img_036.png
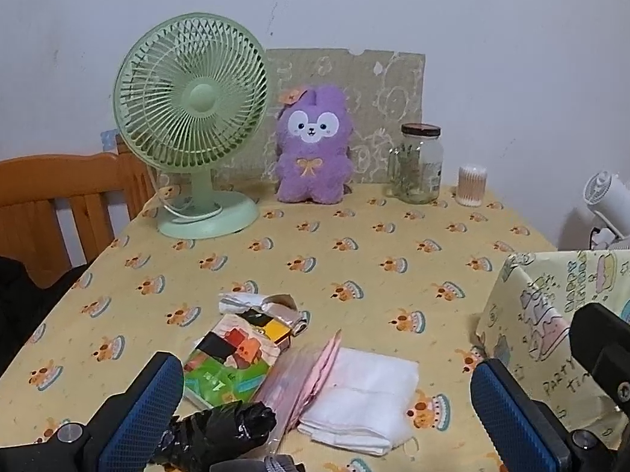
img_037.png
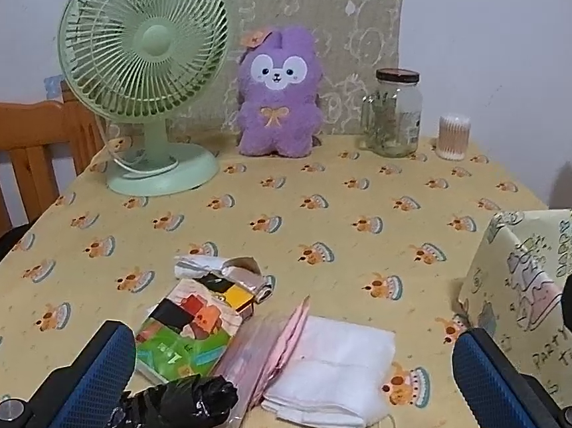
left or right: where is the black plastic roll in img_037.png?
left

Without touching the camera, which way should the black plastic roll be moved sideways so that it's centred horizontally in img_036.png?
right

